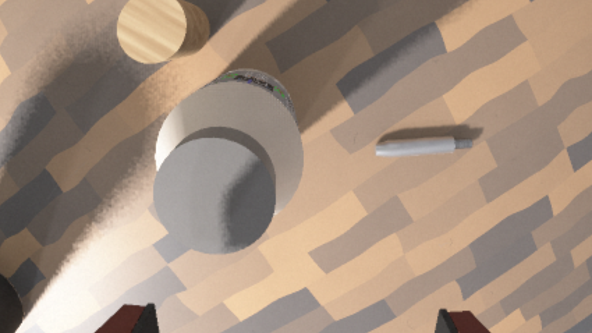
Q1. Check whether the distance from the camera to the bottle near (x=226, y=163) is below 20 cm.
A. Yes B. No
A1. A

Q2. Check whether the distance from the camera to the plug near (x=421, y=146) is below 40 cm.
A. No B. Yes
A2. B

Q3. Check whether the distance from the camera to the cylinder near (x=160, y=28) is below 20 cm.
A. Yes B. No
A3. A

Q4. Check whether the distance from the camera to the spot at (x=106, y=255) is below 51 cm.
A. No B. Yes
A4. B

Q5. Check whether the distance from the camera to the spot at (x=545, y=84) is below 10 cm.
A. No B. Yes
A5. A

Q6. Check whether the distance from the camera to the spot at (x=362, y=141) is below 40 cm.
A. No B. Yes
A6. B

